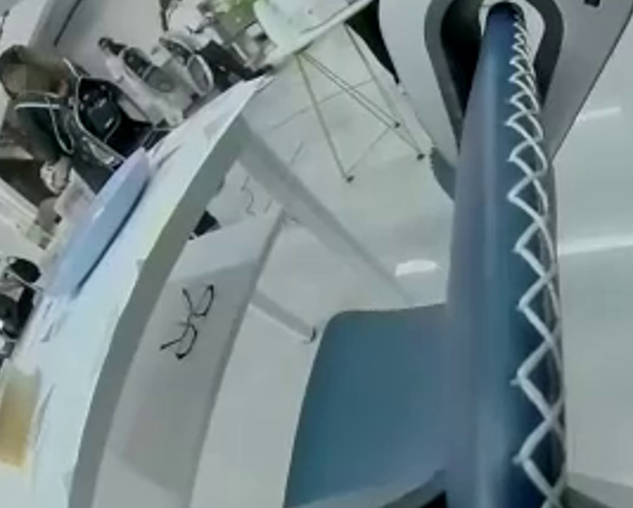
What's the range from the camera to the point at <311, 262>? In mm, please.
Roughly 1653 mm
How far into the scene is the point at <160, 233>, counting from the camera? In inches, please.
Roughly 16 in
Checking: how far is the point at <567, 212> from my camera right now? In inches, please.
Roughly 36 in
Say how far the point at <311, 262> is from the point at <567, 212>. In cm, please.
Roughly 109 cm
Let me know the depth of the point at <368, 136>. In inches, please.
Roughly 80 in
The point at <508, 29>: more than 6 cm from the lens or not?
Yes
